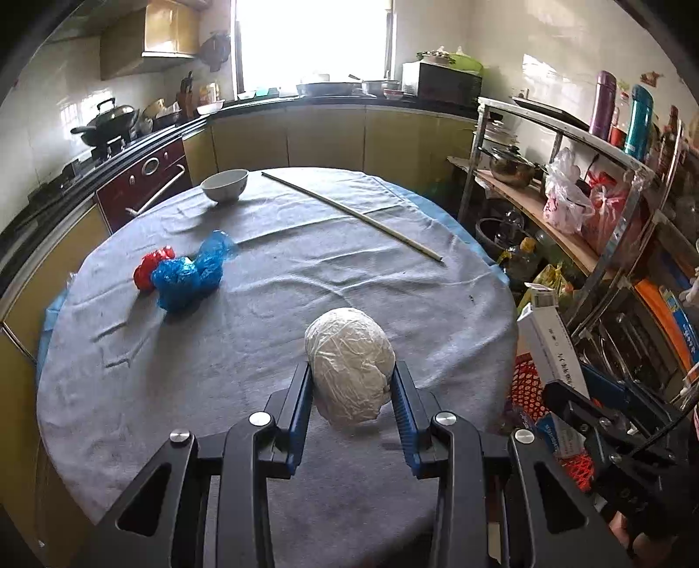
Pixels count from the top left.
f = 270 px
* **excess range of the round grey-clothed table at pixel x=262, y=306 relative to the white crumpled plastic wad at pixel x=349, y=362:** 225 mm
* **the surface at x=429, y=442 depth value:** 71 mm
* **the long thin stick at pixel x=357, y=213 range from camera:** 480 mm
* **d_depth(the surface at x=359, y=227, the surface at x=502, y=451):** 391 mm
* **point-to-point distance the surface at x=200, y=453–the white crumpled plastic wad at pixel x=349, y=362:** 63 mm
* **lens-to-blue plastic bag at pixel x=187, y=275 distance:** 294 mm
